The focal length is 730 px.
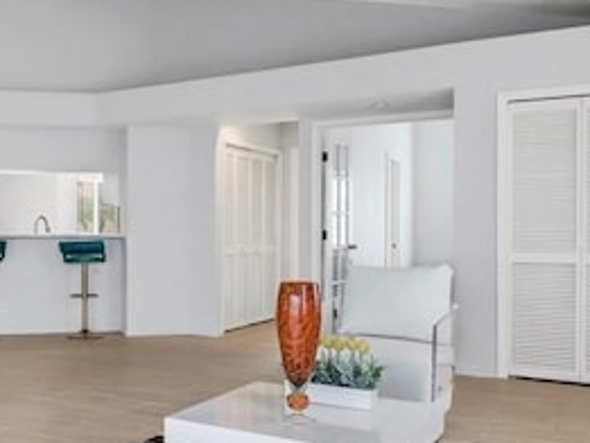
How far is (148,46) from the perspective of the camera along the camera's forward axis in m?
8.25

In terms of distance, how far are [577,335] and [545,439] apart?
1.91 meters

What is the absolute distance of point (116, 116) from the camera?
773cm

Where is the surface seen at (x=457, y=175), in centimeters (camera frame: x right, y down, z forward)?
(125, -36, 636)

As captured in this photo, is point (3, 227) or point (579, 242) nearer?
point (579, 242)

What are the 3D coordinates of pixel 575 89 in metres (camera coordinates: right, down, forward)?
(1.99, -0.95, 6.04)

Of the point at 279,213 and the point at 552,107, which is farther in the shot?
the point at 279,213

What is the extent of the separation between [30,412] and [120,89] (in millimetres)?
4677

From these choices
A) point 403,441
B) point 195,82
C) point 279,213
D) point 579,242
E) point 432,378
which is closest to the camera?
point 403,441

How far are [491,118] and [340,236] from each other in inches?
95.3

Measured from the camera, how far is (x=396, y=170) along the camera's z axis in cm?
1063

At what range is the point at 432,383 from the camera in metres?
3.99

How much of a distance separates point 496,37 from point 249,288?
4049mm

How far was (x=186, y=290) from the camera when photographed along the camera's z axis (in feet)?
26.7

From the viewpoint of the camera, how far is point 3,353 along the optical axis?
6.45 m

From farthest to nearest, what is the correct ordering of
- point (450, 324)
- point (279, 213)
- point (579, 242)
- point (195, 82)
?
point (279, 213) > point (195, 82) > point (579, 242) > point (450, 324)

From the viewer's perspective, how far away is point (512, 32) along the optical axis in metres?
6.95

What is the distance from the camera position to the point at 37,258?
7.86 meters

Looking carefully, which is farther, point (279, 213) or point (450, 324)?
point (279, 213)

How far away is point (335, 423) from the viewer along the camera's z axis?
9.15 ft

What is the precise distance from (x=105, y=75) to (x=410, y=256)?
5449mm

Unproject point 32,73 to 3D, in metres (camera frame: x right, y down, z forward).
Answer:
(-2.91, -1.66, 7.79)

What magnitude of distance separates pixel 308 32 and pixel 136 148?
7.04ft
